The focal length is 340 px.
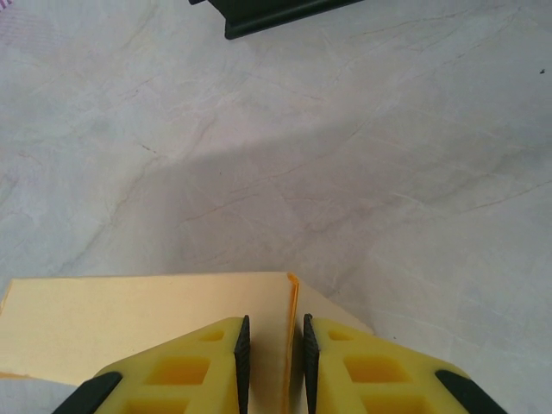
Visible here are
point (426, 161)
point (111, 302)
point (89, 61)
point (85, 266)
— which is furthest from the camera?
point (89, 61)

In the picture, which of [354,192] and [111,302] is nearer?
[111,302]

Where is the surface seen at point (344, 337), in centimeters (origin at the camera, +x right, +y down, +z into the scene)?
(1.7, 3.0, 7.7)

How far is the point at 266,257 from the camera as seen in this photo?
0.207 meters

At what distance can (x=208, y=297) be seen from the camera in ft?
0.344

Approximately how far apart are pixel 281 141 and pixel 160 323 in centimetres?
13.6

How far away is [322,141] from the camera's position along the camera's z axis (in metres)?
0.200

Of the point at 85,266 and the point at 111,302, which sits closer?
the point at 111,302

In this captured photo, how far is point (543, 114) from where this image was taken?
15.2 centimetres

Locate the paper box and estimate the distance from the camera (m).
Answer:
(147, 319), 0.114 m

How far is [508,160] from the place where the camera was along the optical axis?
0.156 metres

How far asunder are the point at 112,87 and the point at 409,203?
0.884ft

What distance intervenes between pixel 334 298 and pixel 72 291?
4.96 inches

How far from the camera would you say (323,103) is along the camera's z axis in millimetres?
203

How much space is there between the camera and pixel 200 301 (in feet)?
0.347

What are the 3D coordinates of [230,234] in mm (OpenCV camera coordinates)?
(-27, 17, 221)

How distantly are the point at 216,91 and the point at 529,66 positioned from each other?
0.183 m

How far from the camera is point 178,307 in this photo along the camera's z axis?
110 millimetres
